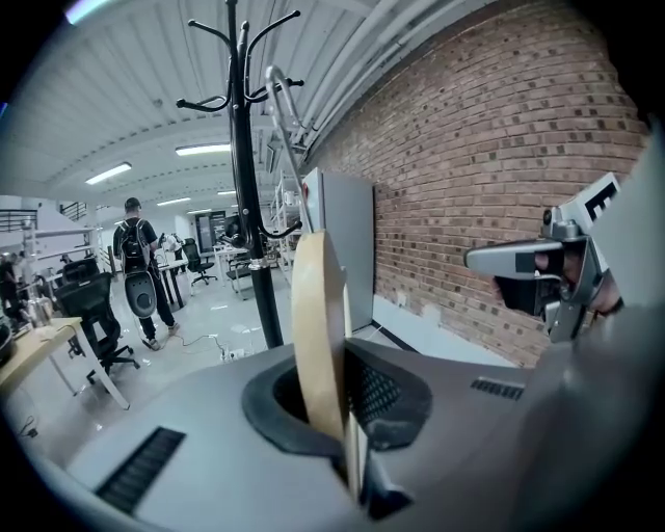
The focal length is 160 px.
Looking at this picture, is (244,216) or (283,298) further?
(283,298)

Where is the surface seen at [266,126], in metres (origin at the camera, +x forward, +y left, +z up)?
(1.862, 1.031, 2.177)

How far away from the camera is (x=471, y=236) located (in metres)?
0.715

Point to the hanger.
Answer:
(317, 334)

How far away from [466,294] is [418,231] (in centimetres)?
53.6

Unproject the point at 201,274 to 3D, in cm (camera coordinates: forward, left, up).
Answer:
(331.8, 336.3, -25.0)

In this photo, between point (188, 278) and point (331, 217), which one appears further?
point (188, 278)

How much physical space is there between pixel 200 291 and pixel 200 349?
6.986 feet

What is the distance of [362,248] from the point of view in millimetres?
1370

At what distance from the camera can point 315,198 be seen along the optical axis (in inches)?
45.05

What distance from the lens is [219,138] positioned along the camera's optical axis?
187.6cm

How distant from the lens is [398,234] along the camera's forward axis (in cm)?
120.7

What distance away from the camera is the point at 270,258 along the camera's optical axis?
4.233 metres

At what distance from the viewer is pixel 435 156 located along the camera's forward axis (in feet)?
2.594

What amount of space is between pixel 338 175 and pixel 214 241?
4.377 meters

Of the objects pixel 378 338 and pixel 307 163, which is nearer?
pixel 378 338

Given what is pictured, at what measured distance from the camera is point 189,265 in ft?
9.364

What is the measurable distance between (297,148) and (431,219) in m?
2.687
